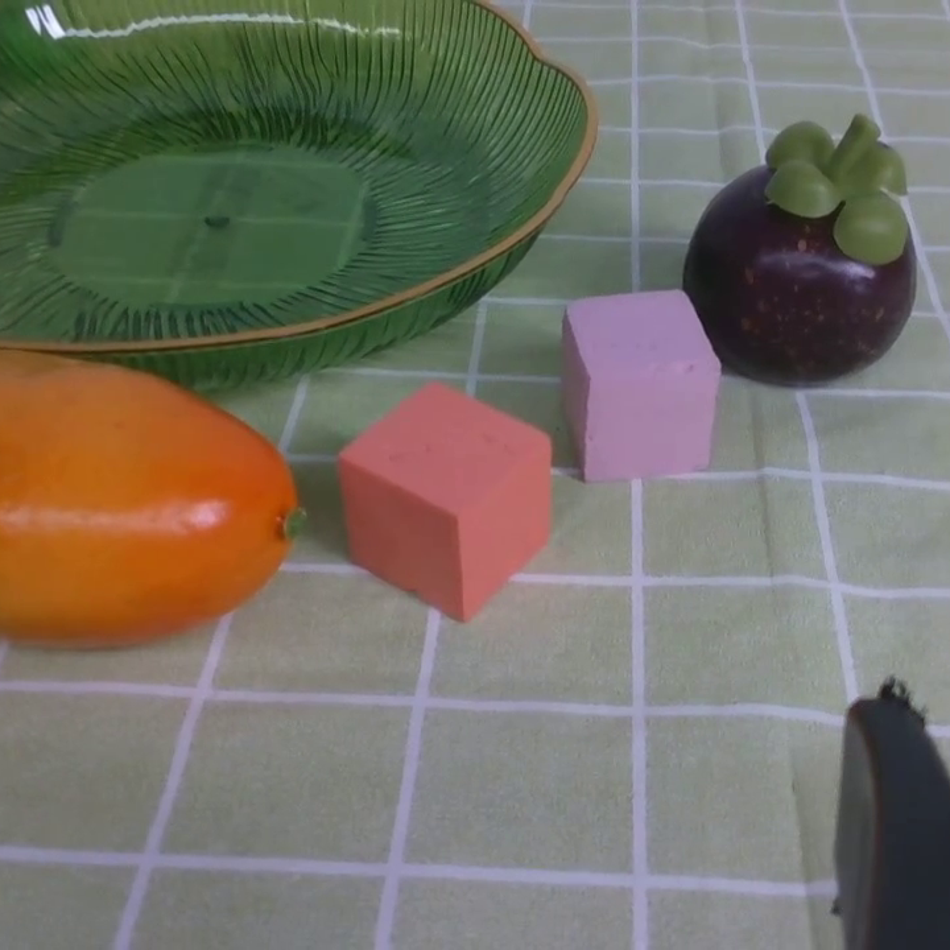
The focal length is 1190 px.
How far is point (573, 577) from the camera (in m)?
0.289
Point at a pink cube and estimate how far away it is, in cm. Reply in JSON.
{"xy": [640, 364], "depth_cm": 29.2}
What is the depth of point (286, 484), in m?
0.256
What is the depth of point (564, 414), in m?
0.334
